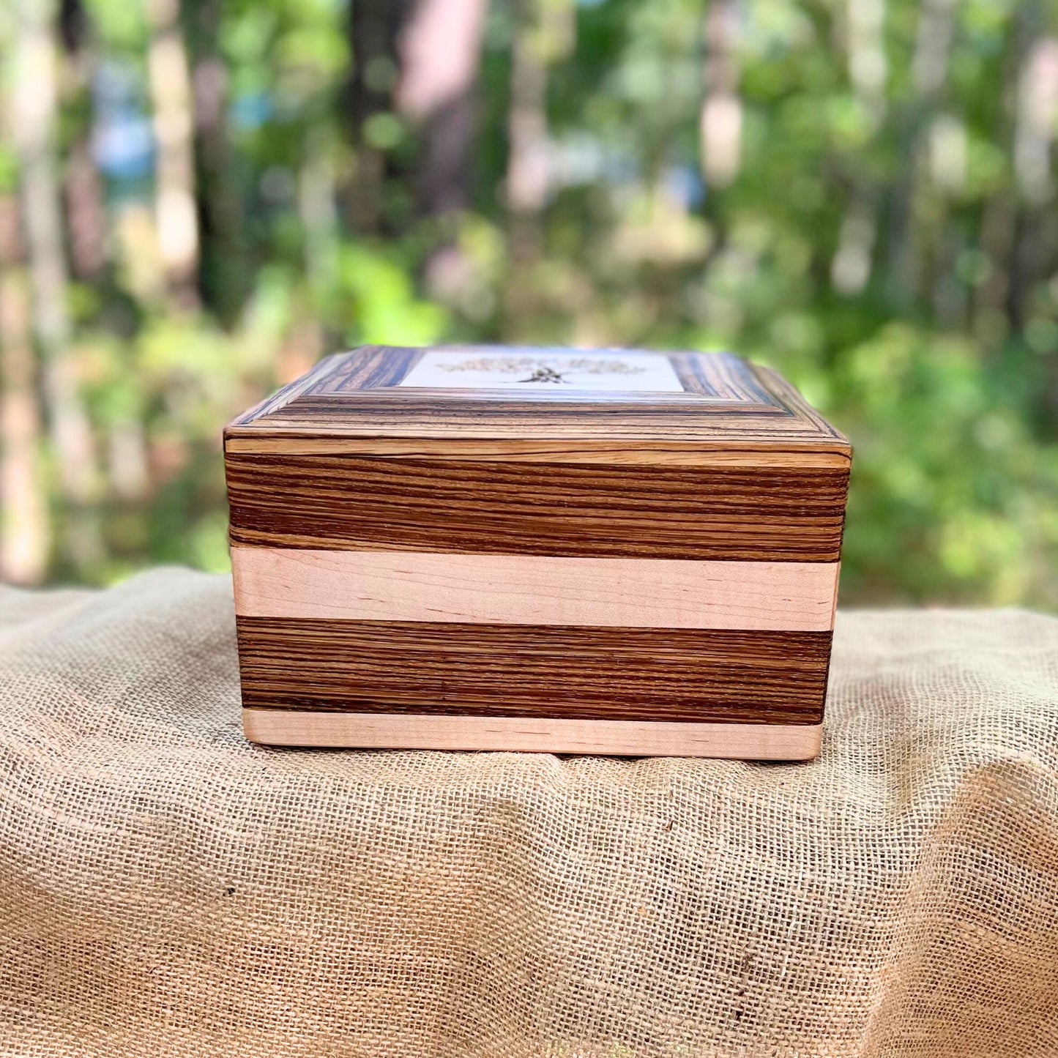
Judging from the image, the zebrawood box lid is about 23 cm long.
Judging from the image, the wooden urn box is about 22 cm long.
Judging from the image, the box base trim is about 22 cm long.
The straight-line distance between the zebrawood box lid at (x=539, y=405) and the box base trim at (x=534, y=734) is 13 cm.
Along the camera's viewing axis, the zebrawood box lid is 61 cm out.
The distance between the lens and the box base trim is 63 cm.
